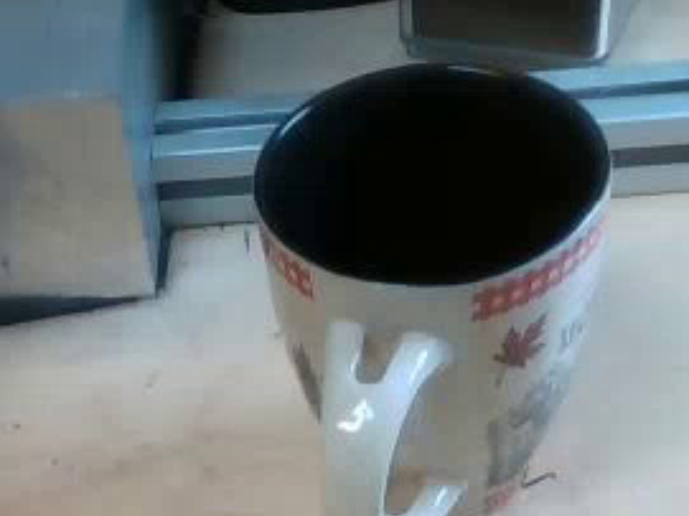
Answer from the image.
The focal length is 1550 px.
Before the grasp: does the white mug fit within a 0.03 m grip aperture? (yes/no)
No
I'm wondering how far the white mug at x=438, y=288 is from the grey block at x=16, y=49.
0.183 m
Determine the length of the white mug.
0.117 m
